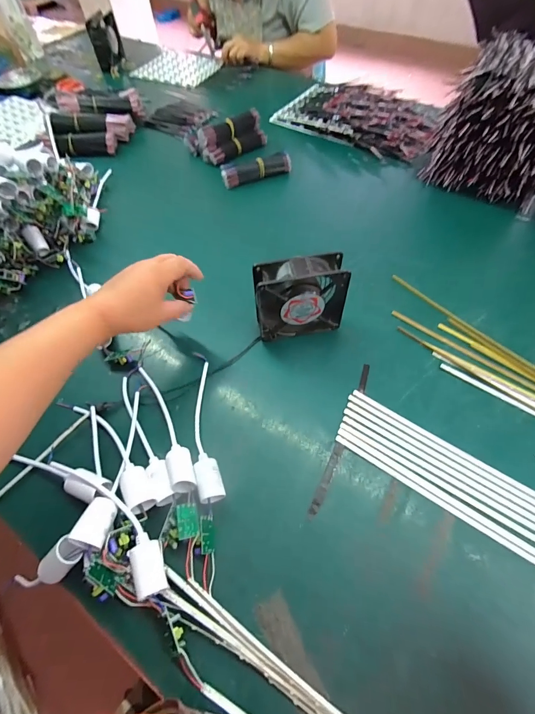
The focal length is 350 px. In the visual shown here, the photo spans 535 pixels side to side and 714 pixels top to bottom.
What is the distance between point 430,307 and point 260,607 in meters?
0.46

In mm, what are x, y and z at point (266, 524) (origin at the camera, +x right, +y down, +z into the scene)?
(-1, 184, 382)

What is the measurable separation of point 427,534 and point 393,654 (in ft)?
0.36

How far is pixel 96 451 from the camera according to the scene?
0.43 meters

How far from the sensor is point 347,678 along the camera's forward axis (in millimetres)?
311

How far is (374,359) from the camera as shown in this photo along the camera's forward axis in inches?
19.43

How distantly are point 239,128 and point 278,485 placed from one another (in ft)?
2.59

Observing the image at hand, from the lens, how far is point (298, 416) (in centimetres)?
45.2

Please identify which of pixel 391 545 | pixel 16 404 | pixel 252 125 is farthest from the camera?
pixel 252 125

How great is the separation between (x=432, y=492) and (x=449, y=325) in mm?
256

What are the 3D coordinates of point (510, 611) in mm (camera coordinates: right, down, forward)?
(229, 240, 327)

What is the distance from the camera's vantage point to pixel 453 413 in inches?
17.40

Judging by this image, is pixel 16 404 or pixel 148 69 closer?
pixel 16 404

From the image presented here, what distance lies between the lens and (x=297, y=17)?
1.10 metres

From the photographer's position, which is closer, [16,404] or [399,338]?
[16,404]

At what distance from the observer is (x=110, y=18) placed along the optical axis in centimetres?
115.4

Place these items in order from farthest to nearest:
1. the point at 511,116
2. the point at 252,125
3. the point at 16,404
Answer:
1. the point at 252,125
2. the point at 511,116
3. the point at 16,404

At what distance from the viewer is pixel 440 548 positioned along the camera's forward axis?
0.35m

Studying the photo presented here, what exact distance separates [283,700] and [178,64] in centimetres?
159.8

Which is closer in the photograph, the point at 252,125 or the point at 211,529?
the point at 211,529

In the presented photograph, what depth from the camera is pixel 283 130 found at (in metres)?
0.89

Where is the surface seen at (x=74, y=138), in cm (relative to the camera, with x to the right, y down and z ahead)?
(-47.0, -53.1, 84.0)

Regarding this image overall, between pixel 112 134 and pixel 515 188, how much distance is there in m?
0.90
